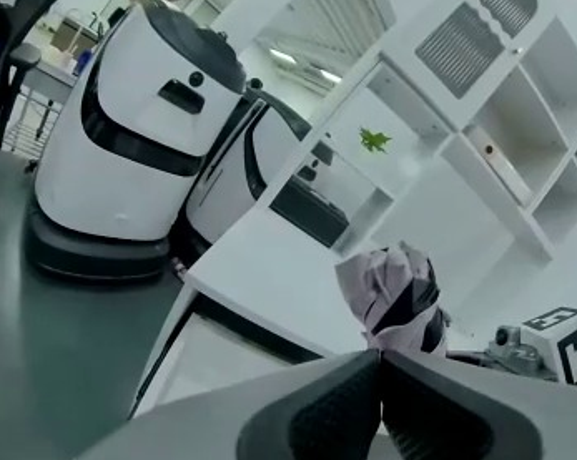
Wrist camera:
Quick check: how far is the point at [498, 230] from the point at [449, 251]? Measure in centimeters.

approx. 28.4 cm

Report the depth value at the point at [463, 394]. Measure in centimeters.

approx. 5.4 cm

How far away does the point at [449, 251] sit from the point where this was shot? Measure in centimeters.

approx. 113.5 cm

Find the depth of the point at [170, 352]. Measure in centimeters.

approx. 34.0 cm

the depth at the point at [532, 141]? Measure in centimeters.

approx. 62.1 cm

